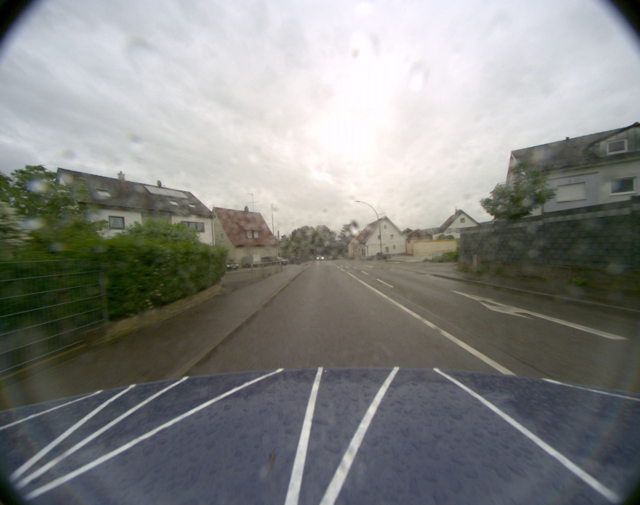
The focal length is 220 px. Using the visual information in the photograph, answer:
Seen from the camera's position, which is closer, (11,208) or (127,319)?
(127,319)

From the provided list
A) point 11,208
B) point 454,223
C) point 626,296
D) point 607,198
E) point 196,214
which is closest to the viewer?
point 626,296

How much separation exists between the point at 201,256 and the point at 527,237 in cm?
1269

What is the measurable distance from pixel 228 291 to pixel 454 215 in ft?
220

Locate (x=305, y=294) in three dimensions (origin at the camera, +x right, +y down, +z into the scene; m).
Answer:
(-0.64, 1.60, 9.11)

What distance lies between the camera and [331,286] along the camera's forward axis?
11321 mm

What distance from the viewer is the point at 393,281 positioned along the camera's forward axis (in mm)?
12708

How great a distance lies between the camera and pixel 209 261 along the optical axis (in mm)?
7146

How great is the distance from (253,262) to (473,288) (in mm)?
27796

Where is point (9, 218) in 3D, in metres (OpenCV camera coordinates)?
(-5.25, -0.61, 3.78)

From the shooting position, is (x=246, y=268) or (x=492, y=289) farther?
(x=246, y=268)

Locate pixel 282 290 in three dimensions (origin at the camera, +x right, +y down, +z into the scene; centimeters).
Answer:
(-168, 153, 968)

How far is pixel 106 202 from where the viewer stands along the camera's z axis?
2131 centimetres

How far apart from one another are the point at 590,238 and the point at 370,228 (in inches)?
2282

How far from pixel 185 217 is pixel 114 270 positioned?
2726 cm

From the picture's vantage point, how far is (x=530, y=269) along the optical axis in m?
9.43

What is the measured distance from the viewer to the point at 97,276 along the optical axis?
3.62 metres

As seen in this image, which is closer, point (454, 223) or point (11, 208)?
point (11, 208)

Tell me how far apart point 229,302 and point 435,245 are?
35016 millimetres

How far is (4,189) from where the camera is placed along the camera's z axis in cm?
990

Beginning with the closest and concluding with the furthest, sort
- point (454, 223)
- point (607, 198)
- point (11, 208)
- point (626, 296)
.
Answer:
point (626, 296) → point (11, 208) → point (607, 198) → point (454, 223)

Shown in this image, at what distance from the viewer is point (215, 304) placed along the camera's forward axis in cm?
718

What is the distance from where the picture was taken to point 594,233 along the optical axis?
7192mm
